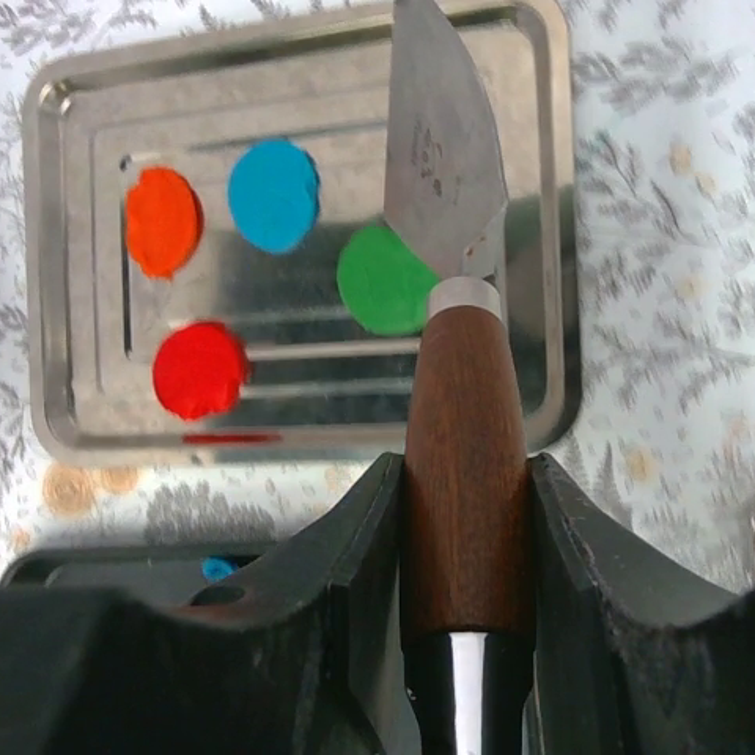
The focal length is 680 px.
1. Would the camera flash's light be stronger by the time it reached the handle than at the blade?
yes
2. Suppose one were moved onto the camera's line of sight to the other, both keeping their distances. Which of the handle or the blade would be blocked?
the blade
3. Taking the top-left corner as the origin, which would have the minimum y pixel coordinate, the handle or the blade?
the blade
